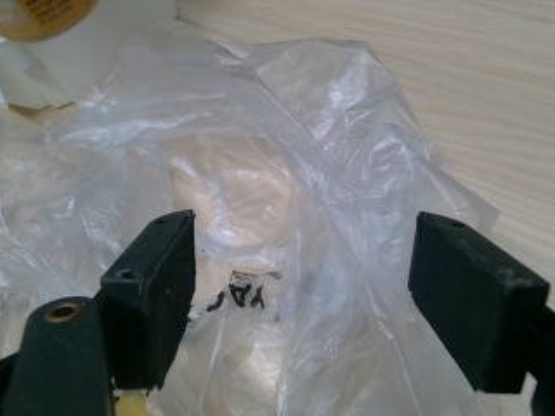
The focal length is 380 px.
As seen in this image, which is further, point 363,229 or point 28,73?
point 28,73

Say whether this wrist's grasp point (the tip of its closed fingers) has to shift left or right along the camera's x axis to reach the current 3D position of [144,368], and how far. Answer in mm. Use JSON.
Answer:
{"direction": "left", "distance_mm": 30}

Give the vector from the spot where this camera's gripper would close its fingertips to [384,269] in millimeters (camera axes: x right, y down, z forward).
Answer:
(37, 18, 41)

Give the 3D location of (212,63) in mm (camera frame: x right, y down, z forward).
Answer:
(-39, -88, 227)

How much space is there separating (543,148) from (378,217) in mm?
138

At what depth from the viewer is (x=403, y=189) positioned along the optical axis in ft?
0.528

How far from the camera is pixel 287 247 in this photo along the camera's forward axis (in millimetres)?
215

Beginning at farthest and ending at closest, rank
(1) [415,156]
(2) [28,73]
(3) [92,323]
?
(2) [28,73] > (1) [415,156] > (3) [92,323]

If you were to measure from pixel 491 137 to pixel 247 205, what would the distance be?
6.28 inches

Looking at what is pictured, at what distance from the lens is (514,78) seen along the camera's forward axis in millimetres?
263

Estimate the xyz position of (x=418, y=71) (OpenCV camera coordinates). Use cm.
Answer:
(10.5, -10.2, 28.4)

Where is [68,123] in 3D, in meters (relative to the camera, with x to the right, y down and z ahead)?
(-0.139, -0.056, 0.245)

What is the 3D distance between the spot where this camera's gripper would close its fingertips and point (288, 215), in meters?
0.116

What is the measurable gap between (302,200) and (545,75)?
0.629 feet

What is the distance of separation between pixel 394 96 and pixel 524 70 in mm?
137

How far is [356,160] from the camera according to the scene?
0.179 metres

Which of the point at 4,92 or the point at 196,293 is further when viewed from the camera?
the point at 4,92

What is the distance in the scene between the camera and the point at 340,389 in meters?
0.158

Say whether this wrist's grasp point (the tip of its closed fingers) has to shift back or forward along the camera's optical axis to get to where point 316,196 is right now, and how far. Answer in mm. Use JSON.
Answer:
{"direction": "forward", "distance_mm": 56}

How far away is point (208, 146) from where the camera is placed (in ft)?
0.845

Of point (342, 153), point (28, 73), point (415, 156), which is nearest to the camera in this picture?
point (415, 156)

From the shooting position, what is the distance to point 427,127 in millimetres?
253

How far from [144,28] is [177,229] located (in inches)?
13.56

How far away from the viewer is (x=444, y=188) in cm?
14.3

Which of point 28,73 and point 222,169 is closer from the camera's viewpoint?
point 222,169

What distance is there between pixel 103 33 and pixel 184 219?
1.020ft

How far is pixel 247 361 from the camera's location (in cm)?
18.3
